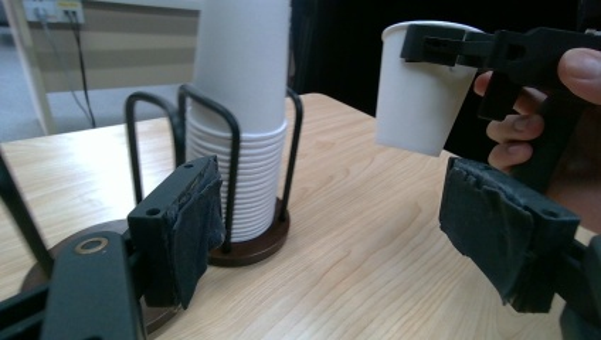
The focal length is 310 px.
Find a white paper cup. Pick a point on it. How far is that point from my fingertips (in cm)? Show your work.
Where the fingertips would meet: at (326, 190), depth ≈ 11.4 cm
White paper cup: at (423, 88), depth ≈ 21.8 cm
Ahead = object depth - fingertip depth = 21.8 - 11.4 = 10.4 cm
Right of the fingertips ≈ 7.8 cm
Down from the fingertips ≈ -6.6 cm
Straight-line distance = √(ahead² + right² + down²) = √(10.4² + 7.8² + (-6.6)²) = 14.6 cm
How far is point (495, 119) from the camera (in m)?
0.20
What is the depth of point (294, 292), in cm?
23.9
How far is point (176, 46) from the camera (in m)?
1.46
